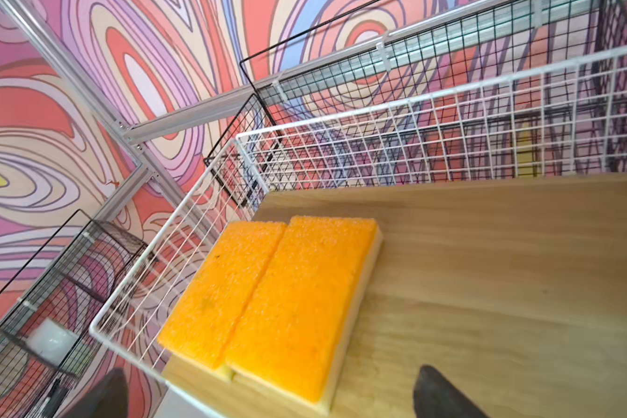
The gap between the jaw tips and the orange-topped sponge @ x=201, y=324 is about 14.7 centimeters.
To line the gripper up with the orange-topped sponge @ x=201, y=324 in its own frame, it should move 5.1 centimeters left and 8.7 centimeters down.
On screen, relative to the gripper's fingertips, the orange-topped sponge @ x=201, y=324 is higher.
